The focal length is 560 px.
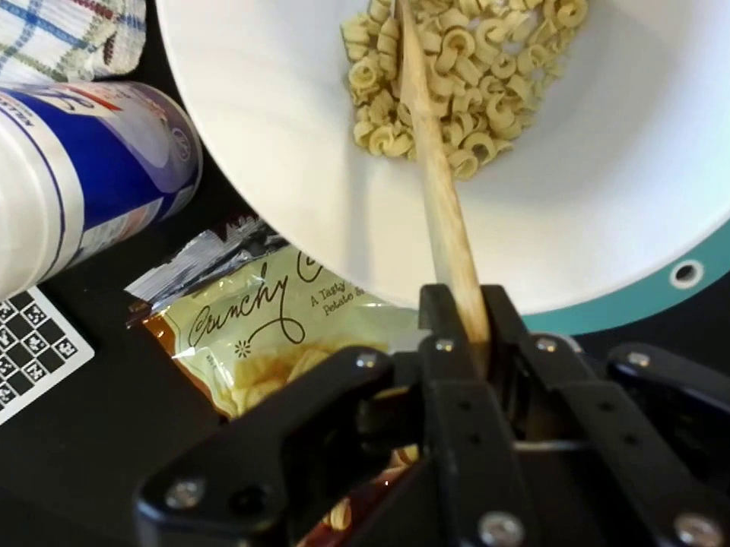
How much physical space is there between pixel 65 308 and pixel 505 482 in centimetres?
50.8

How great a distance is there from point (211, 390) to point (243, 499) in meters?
0.36

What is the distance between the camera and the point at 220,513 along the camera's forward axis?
3.15 inches

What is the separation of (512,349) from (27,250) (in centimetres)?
23.0

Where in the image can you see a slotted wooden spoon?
(438,174)

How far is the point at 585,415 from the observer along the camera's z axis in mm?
97

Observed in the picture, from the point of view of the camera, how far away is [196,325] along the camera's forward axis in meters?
0.42

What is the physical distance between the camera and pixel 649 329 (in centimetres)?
43.6

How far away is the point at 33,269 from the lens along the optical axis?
0.27m

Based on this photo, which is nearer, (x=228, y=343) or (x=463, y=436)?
(x=463, y=436)

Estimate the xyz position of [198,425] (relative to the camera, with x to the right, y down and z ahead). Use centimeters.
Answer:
(-15.6, 14.3, 52.2)

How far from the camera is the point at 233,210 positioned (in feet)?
1.46

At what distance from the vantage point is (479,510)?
0.08 m

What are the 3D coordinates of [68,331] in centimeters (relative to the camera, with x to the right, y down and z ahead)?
(-26.4, 5.2, 49.8)

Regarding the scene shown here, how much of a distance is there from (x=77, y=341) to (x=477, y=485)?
502 millimetres

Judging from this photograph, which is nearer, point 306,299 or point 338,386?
point 338,386

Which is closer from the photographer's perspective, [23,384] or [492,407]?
[492,407]

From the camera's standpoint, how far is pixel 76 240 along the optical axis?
0.29 meters
